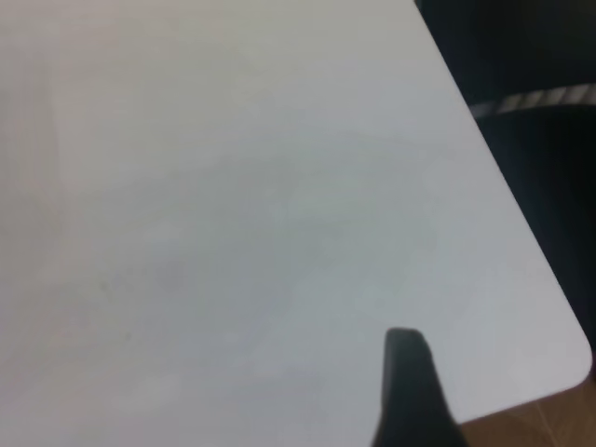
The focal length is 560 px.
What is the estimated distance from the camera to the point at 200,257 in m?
0.456

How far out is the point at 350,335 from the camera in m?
0.432

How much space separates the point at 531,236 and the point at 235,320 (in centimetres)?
25.6

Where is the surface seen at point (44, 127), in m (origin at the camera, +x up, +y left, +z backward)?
(0.090, 0.221, -0.507)

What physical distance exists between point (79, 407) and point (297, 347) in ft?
0.522

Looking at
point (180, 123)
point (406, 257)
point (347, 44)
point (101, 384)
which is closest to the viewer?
point (101, 384)

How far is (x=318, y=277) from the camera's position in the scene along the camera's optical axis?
0.452 m

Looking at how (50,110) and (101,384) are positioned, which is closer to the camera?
(101,384)

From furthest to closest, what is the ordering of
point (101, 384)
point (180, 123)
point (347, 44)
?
1. point (347, 44)
2. point (180, 123)
3. point (101, 384)

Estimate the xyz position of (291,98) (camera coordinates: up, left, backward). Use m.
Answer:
(0.123, 0.001, -0.534)

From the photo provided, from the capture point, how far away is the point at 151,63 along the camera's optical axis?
54.5 cm

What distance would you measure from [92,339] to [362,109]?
308mm

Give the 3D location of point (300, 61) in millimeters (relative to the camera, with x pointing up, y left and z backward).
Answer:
(163, -7, -555)

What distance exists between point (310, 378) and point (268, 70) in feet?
0.972

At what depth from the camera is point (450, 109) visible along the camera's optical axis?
53.5cm

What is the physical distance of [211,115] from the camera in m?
0.521

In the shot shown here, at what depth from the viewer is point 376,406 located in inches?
16.14

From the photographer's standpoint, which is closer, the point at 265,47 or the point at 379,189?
the point at 379,189

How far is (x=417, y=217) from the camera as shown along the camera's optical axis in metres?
0.481

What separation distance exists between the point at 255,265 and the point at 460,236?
173 millimetres

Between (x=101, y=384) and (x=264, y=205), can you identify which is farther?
(x=264, y=205)

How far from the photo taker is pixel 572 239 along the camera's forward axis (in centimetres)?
61.0

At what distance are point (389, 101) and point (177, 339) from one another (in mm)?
291
